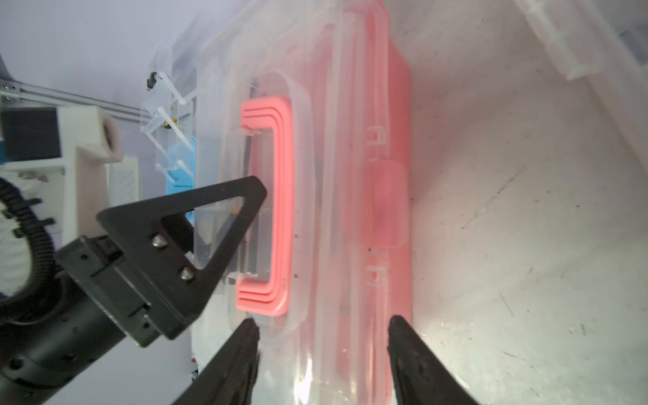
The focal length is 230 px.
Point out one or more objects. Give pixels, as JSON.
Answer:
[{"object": "latch", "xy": [386, 207]}]

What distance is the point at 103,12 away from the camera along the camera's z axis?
0.415m

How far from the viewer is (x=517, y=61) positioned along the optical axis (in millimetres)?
157

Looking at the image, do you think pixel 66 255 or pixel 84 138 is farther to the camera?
pixel 84 138

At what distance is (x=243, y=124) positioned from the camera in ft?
0.493

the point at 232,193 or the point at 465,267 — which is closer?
the point at 232,193

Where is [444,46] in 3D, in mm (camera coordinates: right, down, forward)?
(99, -121, 190)

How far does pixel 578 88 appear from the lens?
137 mm

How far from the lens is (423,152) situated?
202 mm

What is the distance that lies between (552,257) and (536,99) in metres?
0.094

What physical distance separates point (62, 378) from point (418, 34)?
0.350 meters

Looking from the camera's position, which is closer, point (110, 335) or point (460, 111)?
point (110, 335)

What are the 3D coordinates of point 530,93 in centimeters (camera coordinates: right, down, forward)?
(13.6, -6.7, 15.2)

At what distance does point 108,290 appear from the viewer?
118 millimetres

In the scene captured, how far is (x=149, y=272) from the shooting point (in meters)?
0.119

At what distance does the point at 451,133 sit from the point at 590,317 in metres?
0.134

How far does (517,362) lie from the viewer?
0.513 feet

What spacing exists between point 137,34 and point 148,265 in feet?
1.893
